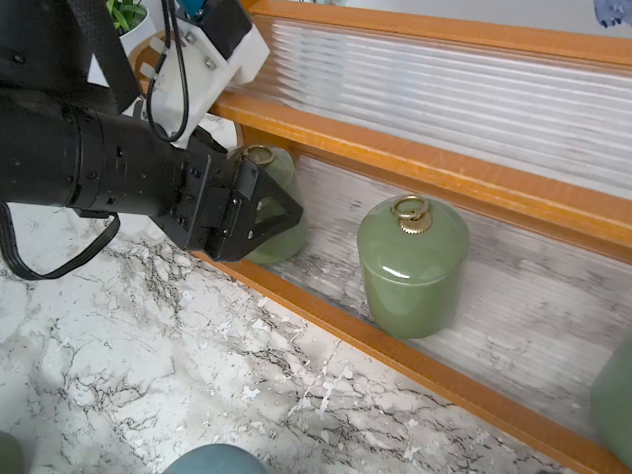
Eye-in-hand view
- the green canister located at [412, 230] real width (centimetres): 6
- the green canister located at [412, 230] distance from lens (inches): 9
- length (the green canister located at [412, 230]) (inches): 4
